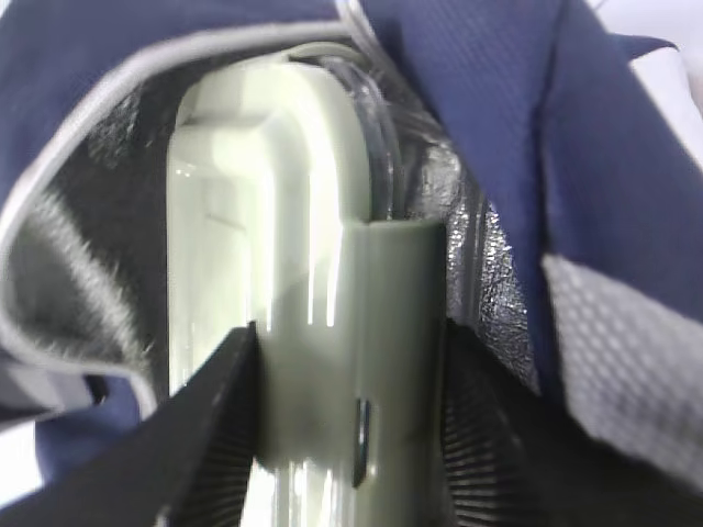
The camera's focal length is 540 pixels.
From the viewpoint of this photo, the lunch box near column 320, row 276 is 9.5 centimetres away.
The estimated depth of the spot at column 287, row 300 from the camera is 9.9 centimetres.
From where the picture was taken, the spot at column 266, row 423 is about 10.4 centimetres away.
